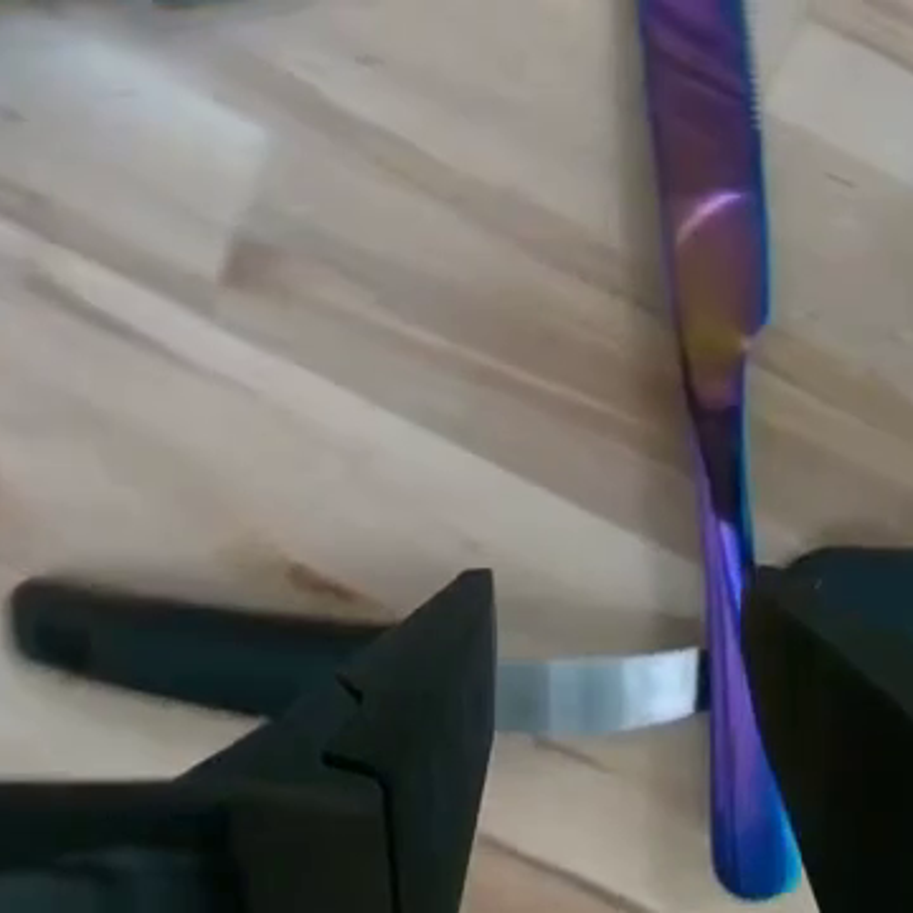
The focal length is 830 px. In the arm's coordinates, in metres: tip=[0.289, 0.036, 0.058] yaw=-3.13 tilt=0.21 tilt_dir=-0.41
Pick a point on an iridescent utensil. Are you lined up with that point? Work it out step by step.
Iridescent utensil: pixel (754, 840)
Spot straight below the gripper: (667, 460)
Gap right in the image ~ 0.023 m
Gap up in the image ~ -0.084 m
Image right, in the arm's axes = (cos(yaw), sin(yaw)) = (cos(-3.13), sin(-3.13)) = (-1.000, -0.012)
Image up, in the arm's axes = (-sin(yaw), cos(yaw)) = (0.012, -1.000)
Move = gap right * image right + gap up * image up = 0.023 * (-1.000, -0.012) + (-0.084) * (0.012, -1.000) = (-0.024, 0.084) m
Goal = tip + move = (0.289, 0.036) + (-0.024, 0.084) = (0.265, 0.120) m
Distance to move = sqrt((-0.024)**2 + 0.084**2) = 0.087 m
Lined up (within 0.02 m)? 0.087 >= 0.02, so no
